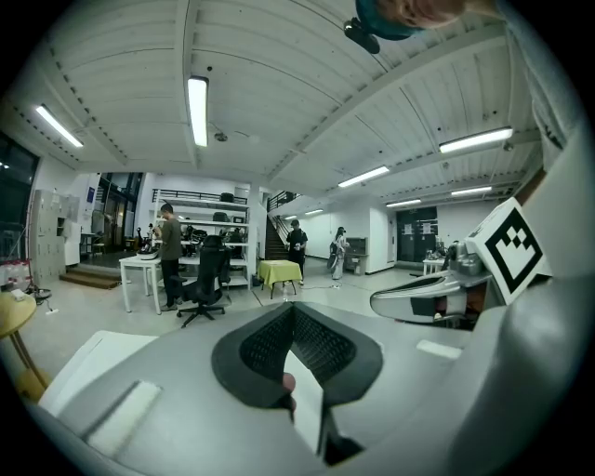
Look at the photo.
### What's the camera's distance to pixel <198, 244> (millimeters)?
2524 mm.

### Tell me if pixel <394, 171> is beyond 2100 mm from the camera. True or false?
True.

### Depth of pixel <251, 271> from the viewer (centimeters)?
320.2 cm.

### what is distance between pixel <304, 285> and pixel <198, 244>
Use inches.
101.8 in.

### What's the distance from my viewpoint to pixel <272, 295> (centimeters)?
270.7 cm.

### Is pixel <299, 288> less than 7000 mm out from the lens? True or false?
True.

